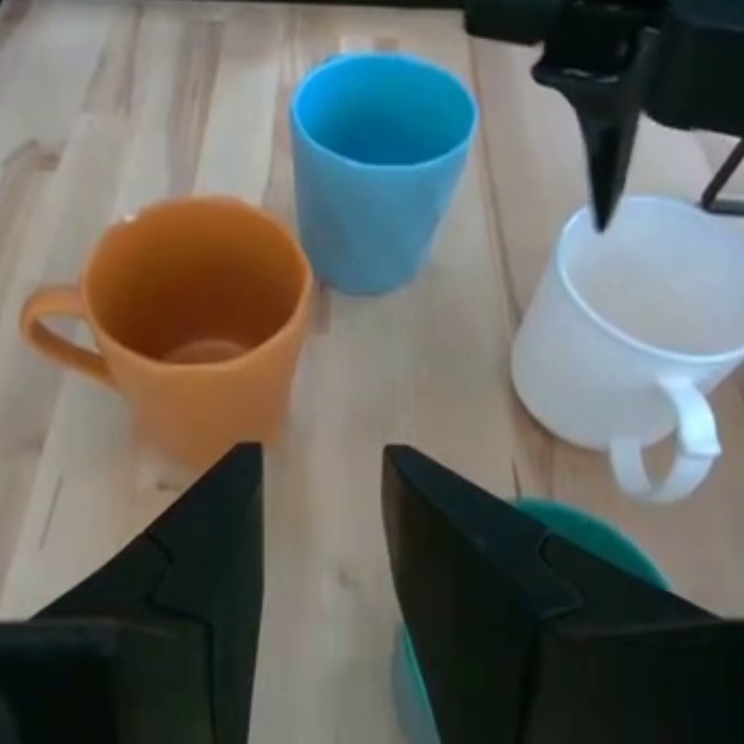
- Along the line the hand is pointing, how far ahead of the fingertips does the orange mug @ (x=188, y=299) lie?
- 0.208 m
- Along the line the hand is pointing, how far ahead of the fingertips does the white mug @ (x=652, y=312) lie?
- 0.206 m
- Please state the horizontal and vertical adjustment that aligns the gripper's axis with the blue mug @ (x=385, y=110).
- Right 0.047 m; up 0.048 m
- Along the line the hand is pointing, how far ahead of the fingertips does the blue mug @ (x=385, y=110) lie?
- 0.286 m
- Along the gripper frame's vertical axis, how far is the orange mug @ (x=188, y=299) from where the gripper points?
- Down 0.031 m
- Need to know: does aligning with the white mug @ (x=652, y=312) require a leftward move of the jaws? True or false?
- False
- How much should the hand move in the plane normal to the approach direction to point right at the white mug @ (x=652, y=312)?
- Right 0.161 m; down 0.036 m
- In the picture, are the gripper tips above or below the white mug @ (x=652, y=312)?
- Below
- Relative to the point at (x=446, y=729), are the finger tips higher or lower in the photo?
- Higher
